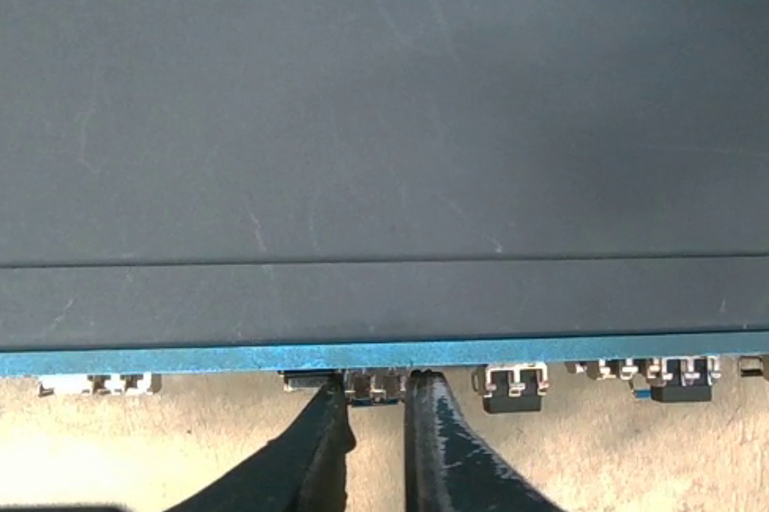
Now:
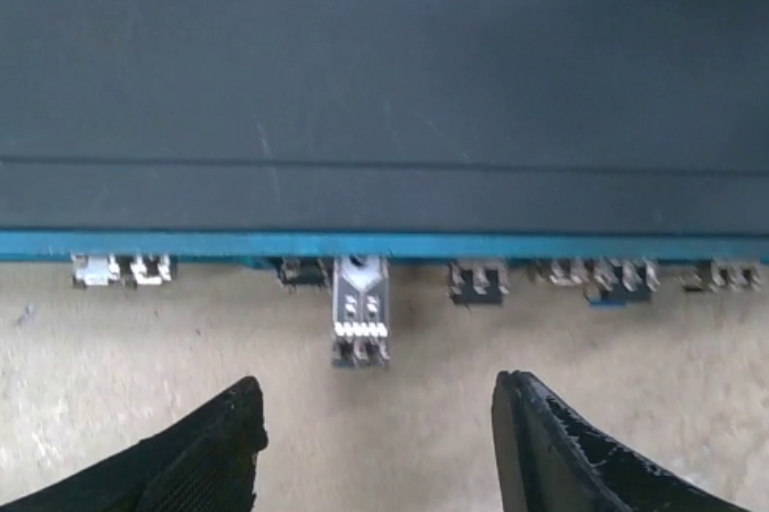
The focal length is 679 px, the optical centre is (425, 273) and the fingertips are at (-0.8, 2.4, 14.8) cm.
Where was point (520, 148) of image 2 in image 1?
[561, 233]
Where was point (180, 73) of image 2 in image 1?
[156, 155]
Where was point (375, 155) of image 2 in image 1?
[391, 247]
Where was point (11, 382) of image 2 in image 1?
out of view
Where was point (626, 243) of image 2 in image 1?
[685, 340]
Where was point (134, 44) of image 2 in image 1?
[101, 122]
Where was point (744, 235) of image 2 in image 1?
out of view
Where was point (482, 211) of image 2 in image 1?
[518, 311]
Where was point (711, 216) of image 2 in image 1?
out of view
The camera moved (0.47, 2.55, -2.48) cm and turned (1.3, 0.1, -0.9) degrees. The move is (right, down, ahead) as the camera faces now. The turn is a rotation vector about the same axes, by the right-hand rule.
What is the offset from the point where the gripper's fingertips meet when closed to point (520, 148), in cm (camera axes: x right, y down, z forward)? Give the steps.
Same point in image 1: (561, 233)
Lens distortion: small
Corrected for the turn = (561, 233) rotated by (-1.3, -0.1, 0.9) degrees = (560, 251)
Disparity in y = 251 - 148 = 103 px
Pixels from centre = 251 - 273 = -22 px
Depth = (focal length * move down - pixels from centre * move ahead) / disparity = (679 * 2.55 - (-22) * (-2.48)) / 103 = (1731.45 - 54.56) / 103 = 1676.89 / 103 = 16.3 cm
Right of the camera = (x - centre x) * depth / focal length = (520 - 425) * 16.3 / 679 = 2.3 cm
Down from the camera = (y - centre y) * depth / focal length = (148 - 273) * 16.3 / 679 = -3.0 cm
From the fingertips = (right, down, depth) - fingertips = (2.3, -3.0, 16.3) - (-0.8, 2.4, 14.8) = (3.1, -5.4, 1.5) cm
Between the fingers? no
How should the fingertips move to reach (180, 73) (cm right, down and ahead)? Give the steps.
Same point in image 1: (156, 155)
Lens distortion: small
Corrected for the turn = (156, 155) rotated by (-1.3, -0.1, 0.9) degrees = (157, 167)
Disparity in y = 167 - 73 = 94 px
Pixels from centre = 167 - 273 = -106 px
Depth = (focal length * move down - pixels from centre * move ahead) / disparity = (679 * 2.55 - (-106) * (-2.48)) / 94 = (1731.45 - 262.88) / 94 = 1468.57 / 94 = 15.6 cm
Right of the camera = (x - centre x) * depth / focal length = (180 - 425) * 15.6 / 679 = -5.6 cm
Down from the camera = (y - centre y) * depth / focal length = (73 - 273) * 15.6 / 679 = -4.6 cm
From the fingertips = (right, down, depth) - fingertips = (-5.6, -4.6, 15.6) - (-0.8, 2.4, 14.8) = (-4.8, -7.0, 0.8) cm
Between the fingers? no
